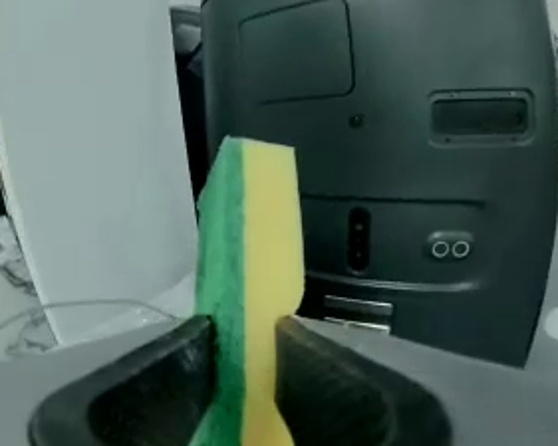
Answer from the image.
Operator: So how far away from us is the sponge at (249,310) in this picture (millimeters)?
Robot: The sponge at (249,310) sits about 106 mm away.
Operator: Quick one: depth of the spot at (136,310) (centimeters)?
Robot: The camera is 36.4 cm from the spot at (136,310).
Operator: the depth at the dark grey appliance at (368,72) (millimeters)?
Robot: Depth: 320 mm.
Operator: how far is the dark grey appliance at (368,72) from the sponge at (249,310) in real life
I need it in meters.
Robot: Somewhere around 0.319 m.
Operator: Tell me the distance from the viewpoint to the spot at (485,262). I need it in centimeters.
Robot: Its depth is about 34.8 cm.
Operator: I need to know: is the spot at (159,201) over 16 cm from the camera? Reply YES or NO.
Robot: YES
